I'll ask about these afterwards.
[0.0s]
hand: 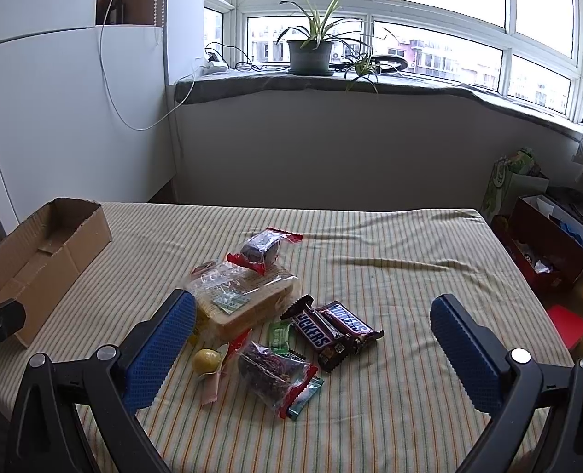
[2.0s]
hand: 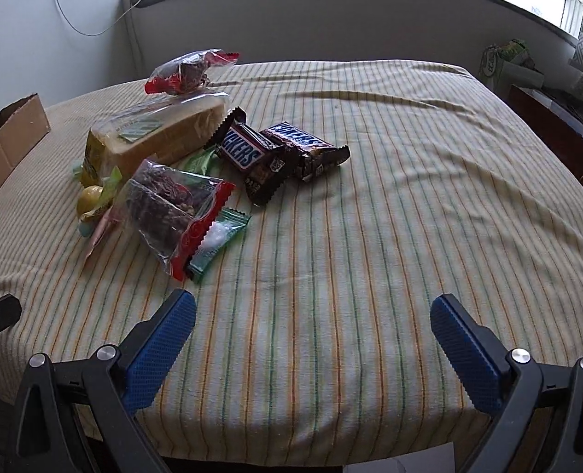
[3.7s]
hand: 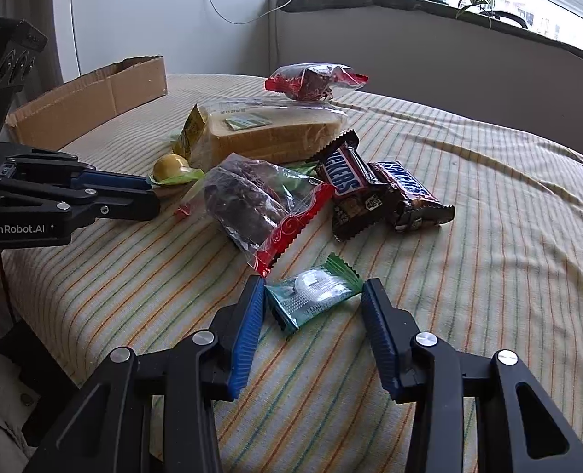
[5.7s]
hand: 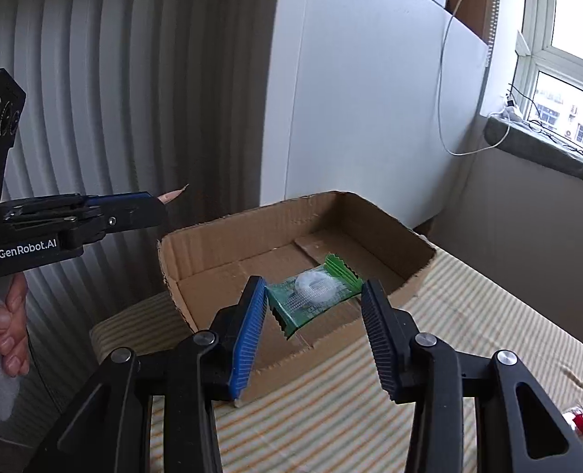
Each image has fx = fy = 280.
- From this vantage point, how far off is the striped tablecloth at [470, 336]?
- Approx. 0.263m
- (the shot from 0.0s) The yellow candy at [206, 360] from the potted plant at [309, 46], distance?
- Approx. 0.844m
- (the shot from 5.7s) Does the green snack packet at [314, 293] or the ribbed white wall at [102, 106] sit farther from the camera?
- The ribbed white wall
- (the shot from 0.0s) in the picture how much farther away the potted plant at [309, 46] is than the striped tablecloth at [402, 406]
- Approx. 0.504m
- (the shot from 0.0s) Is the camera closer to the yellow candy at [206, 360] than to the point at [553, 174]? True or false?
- True
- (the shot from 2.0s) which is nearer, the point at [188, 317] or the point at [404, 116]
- The point at [188, 317]
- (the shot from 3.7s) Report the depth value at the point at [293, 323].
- Approx. 0.112m
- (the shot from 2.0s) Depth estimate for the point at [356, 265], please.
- Approx. 0.140m
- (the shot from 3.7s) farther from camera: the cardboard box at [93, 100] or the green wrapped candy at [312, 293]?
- The cardboard box
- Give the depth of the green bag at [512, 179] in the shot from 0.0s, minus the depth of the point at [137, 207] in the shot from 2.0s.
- 0.549m
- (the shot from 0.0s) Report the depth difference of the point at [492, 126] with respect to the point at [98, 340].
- Approx. 0.442m
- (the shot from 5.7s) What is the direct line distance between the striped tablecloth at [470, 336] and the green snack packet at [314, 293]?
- Approx. 0.258m
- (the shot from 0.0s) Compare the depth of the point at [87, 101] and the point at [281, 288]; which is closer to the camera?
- The point at [281, 288]
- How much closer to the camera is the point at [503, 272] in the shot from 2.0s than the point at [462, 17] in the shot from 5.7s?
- 0.348m
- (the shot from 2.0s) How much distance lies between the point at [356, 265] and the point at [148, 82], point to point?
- Approx. 0.225m
